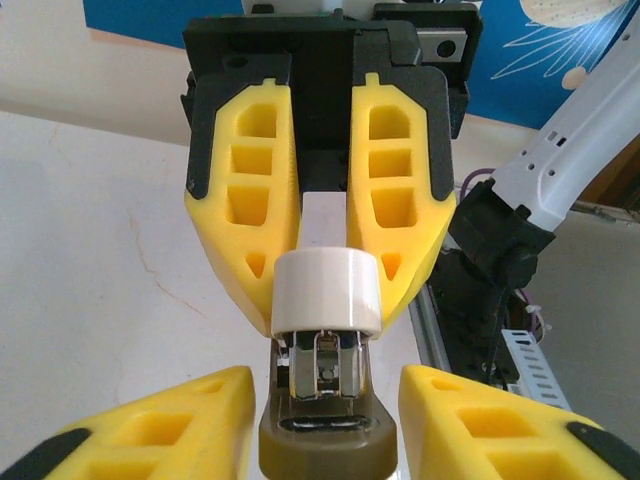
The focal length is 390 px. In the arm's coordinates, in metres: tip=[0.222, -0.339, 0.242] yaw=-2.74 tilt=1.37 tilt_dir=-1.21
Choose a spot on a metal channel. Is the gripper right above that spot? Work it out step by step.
Metal channel: at (325, 365)
Going straight down, the gripper lands at: (327, 385)
Error right in the picture ≈ -0.004 m
Error up in the picture ≈ -0.008 m (measured parallel to the ground, though from here the point appears above the landing spot)
Picture right, in the arm's axes = (cos(yaw), sin(yaw)) = (cos(-2.74), sin(-2.74)) = (-0.920, -0.391)
Picture up, in the arm's axes = (-sin(yaw), cos(yaw)) = (0.391, -0.920)
Move = error right * picture right + error up * picture up = -0.004 * (-0.920, -0.391) + (-0.008) * (0.391, -0.920) = (0.001, 0.009) m
New position = tip + move = (0.222, -0.339) + (0.001, 0.009) = (0.223, -0.330) m
Distance to move = sqrt(0.001^2 + 0.009^2) = 0.009 m
Lined up (within 0.02 m)? 0.009 < 0.02, so yes
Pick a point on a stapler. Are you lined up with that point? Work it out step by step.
Stapler: at (329, 290)
Going straight down, the gripper lands at: (327, 385)
Error right in the picture ≈ -0.006 m
Error up in the picture ≈ -0.001 m
Picture right, in the arm's axes = (cos(yaw), sin(yaw)) = (cos(-2.74), sin(-2.74)) = (-0.920, -0.391)
Picture up, in the arm's axes = (-sin(yaw), cos(yaw)) = (0.391, -0.920)
Move = error right * picture right + error up * picture up = -0.006 * (-0.920, -0.391) + (-0.001) * (0.391, -0.920) = (0.005, 0.003) m
New position = tip + move = (0.222, -0.339) + (0.005, 0.003) = (0.227, -0.336) m
Distance to move = sqrt(0.005^2 + 0.003^2) = 0.006 m
Lined up (within 0.02 m)? 0.006 < 0.02, so yes
